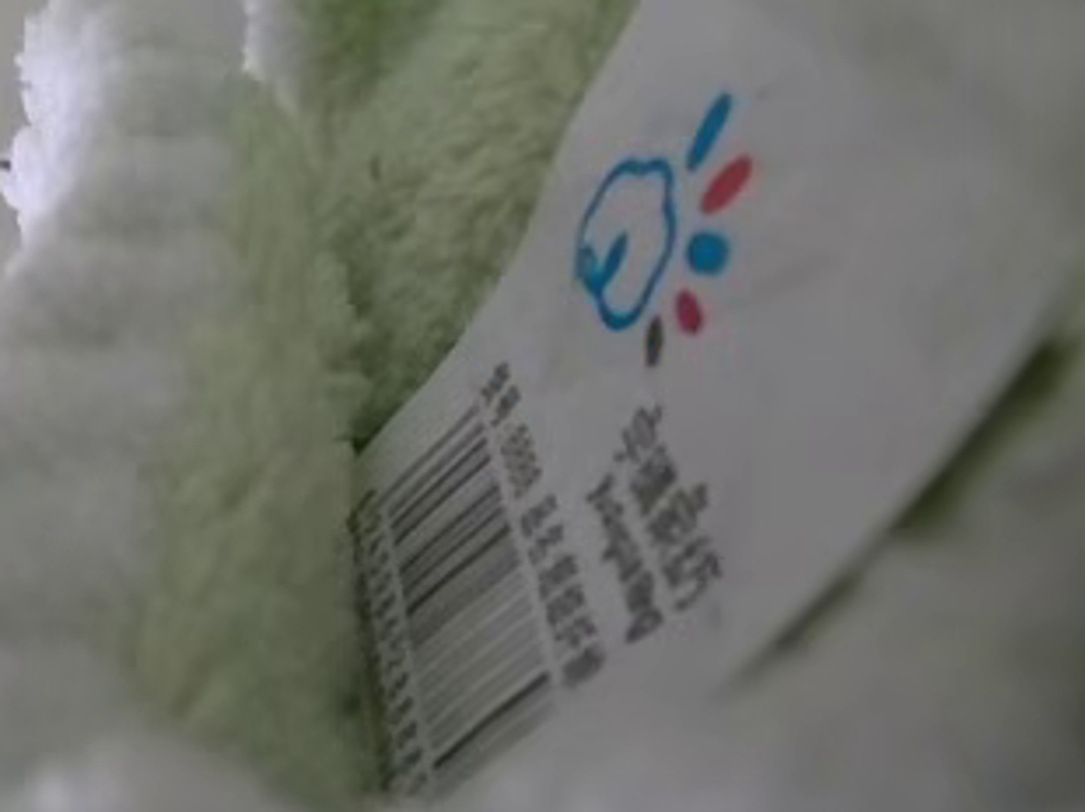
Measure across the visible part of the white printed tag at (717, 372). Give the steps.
Real span: about 5.7 cm
Opposite edges: (489, 758), (897, 68)
Span in the image = sqrt((897 - 489)^2 + (758 - 68)^2) = 802 px
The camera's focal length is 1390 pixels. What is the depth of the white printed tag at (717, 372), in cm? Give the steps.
Depth = focal length * real span / span in the image = 1390 * 5.7 / 802 = 9.9 cm
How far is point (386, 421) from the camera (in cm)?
11.5
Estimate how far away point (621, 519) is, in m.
0.095
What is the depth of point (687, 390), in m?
0.095
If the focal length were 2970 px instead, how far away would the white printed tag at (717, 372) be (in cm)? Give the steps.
Depth = focal length * real span / span in the image = 2970 * 5.7 / 802 = 21.1 cm
